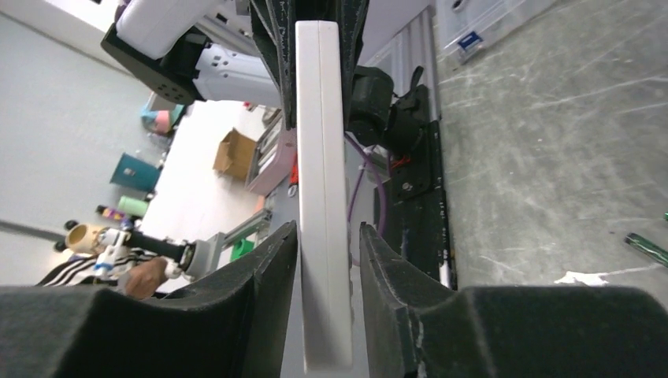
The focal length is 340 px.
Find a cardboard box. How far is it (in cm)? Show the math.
Location: (234, 154)
Endpoints: (228, 175), (241, 133)
Apparent size = √((241 - 228)² + (175 - 133)²) = 44 px
Physical size ≈ 37.1 cm
Distance from the camera = focal length × physical size / apparent size = 340 × 37.1 / 44 = 286.7 cm
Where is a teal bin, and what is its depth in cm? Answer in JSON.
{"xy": [126, 172], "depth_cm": 260.8}
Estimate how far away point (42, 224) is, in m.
2.377
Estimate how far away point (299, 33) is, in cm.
14.8
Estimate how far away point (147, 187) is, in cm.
270.8
